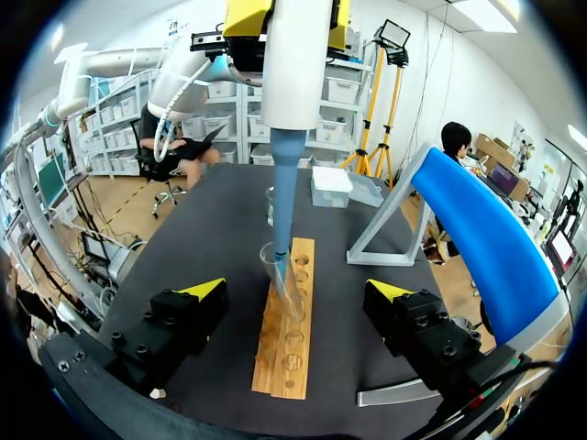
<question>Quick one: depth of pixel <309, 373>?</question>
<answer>208mm or so.</answer>
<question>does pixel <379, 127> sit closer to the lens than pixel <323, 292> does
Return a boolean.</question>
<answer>false</answer>
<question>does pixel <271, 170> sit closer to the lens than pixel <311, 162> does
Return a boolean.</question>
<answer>true</answer>
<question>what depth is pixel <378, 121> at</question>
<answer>Somewhere near 1964mm.</answer>
